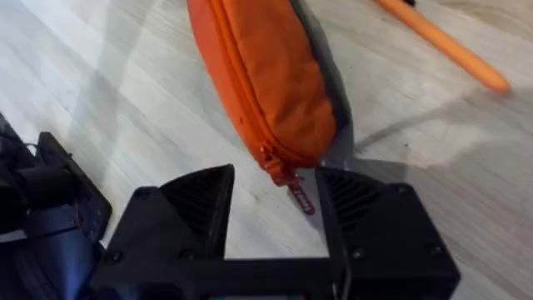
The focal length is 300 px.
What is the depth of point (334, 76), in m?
0.248
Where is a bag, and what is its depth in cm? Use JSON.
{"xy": [252, 42], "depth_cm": 18.1}
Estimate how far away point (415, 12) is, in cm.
20.9
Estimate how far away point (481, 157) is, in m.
0.202
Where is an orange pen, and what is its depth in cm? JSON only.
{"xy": [445, 42], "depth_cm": 20.3}
